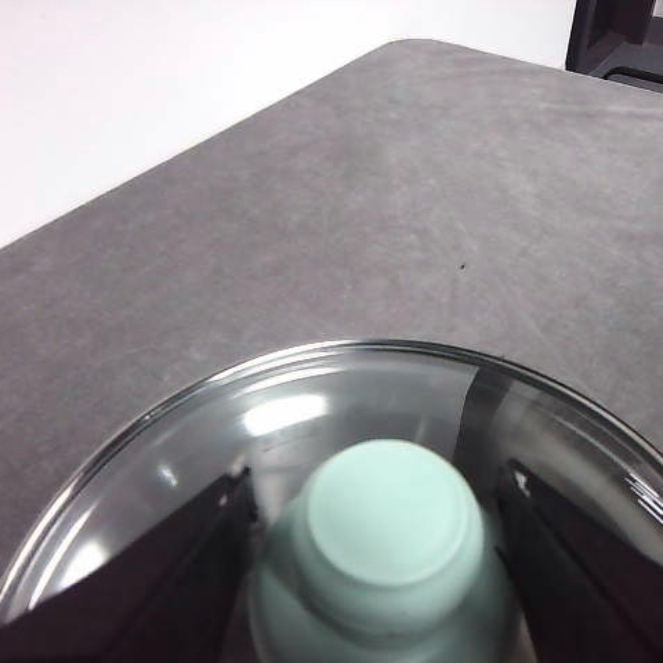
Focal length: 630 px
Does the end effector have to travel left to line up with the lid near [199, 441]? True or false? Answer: True.
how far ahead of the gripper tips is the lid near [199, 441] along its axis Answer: 4.2 centimeters along the approach axis.
